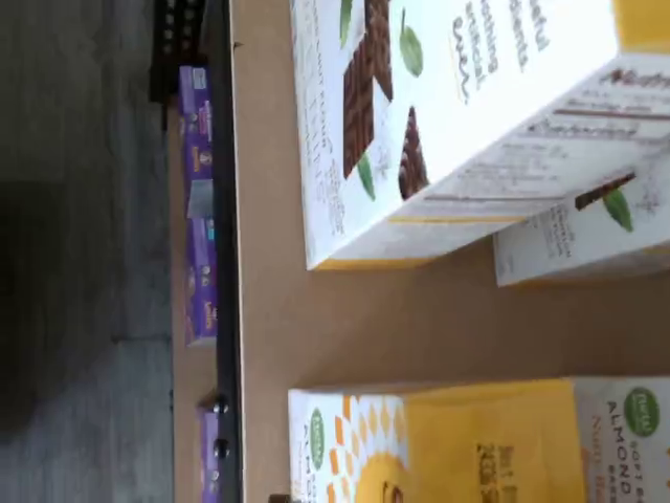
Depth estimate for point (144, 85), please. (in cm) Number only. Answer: 101
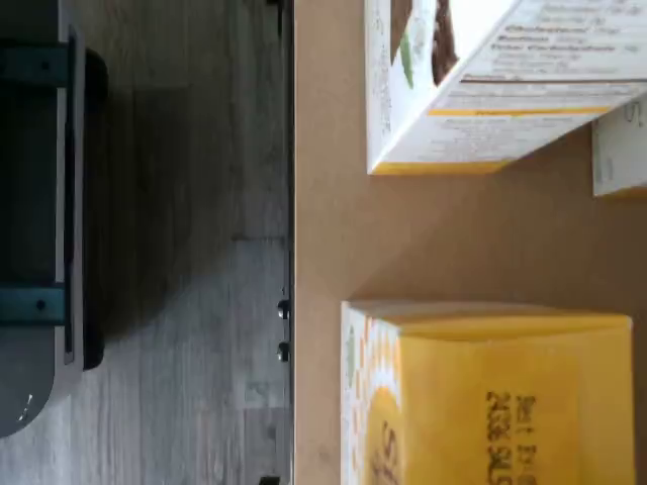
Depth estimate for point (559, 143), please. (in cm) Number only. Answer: 25
